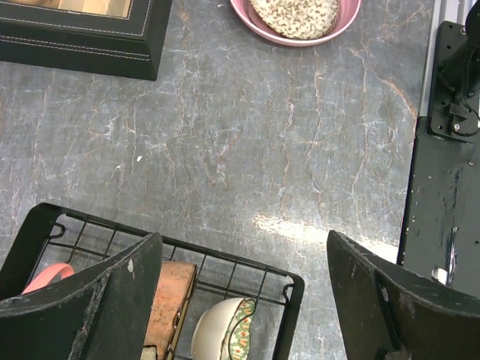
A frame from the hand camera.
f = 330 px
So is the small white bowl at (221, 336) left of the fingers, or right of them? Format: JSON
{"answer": "left"}
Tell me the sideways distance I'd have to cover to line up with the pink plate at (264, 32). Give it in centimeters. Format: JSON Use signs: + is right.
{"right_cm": 2.5}
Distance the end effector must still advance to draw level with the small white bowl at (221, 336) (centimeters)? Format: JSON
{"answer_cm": 0.9}
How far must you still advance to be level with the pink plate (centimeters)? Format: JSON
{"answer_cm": 38.0}
